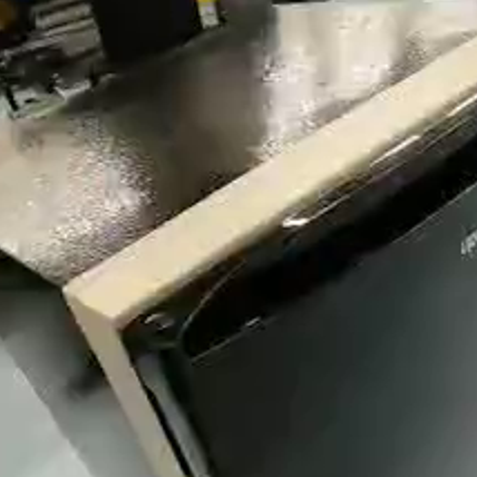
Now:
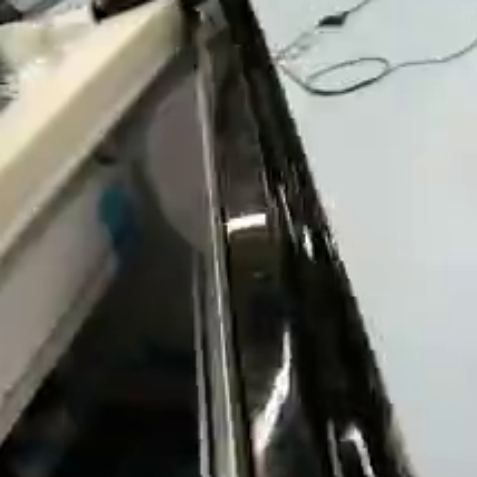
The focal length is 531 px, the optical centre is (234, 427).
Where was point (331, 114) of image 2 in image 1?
out of view
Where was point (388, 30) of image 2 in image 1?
out of view
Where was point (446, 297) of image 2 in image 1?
out of view
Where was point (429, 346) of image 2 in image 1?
out of view
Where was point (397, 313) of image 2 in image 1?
out of view
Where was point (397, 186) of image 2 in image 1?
out of view
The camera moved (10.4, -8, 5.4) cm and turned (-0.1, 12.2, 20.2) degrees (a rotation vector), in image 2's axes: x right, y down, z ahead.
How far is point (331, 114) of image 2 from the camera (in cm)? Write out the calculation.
Same point in image 1: out of view, so can't triangulate
Estimated depth ≈ 188.2 cm
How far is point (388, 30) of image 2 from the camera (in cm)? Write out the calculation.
Same point in image 1: out of view, so can't triangulate
Estimated depth ≈ 217.5 cm
